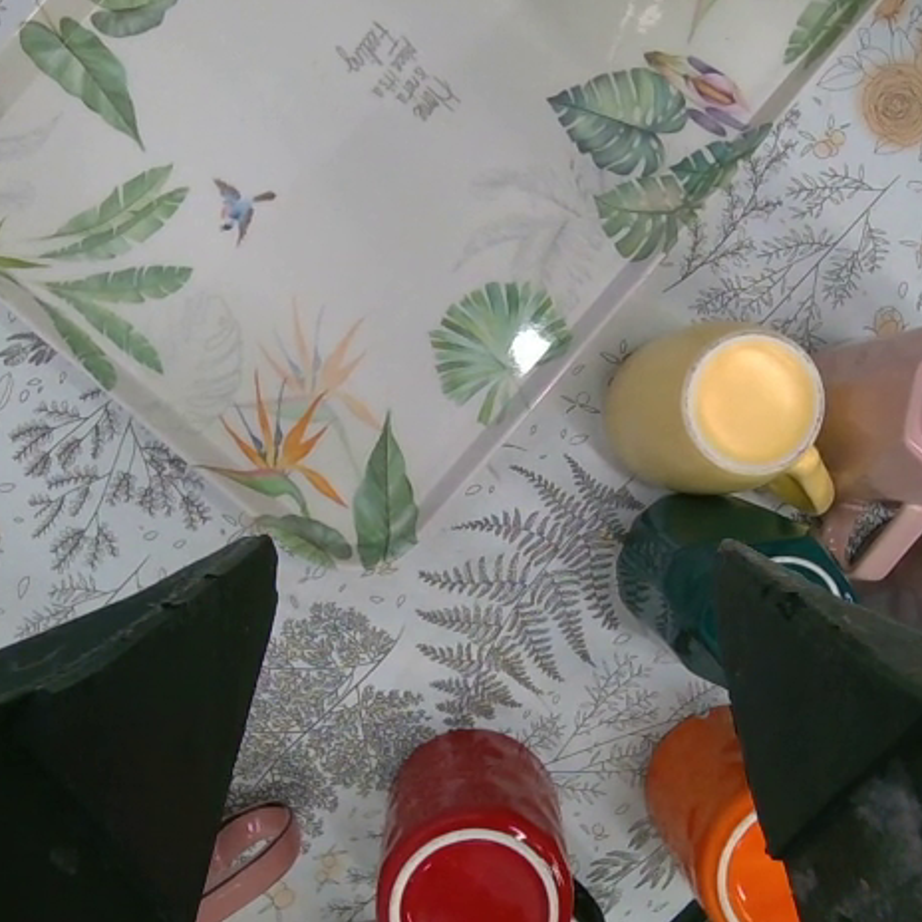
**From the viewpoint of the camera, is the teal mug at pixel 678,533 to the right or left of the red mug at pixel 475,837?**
right

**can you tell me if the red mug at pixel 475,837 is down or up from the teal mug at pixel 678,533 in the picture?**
down

